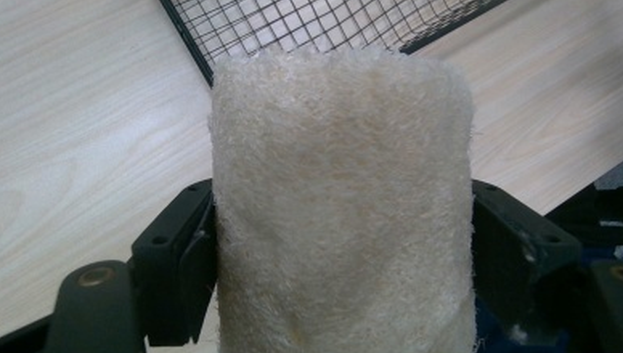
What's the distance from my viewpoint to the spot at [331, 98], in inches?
Roughly 2.5 inches.
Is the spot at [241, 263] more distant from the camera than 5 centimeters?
Yes.
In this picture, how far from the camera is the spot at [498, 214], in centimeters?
Roughly 7.9 centimeters.
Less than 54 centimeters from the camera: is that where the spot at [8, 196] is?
Yes.
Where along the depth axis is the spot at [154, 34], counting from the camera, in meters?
Roughly 0.247 meters.
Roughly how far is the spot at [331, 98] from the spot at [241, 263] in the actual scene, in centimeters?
Roughly 3.9 centimeters.
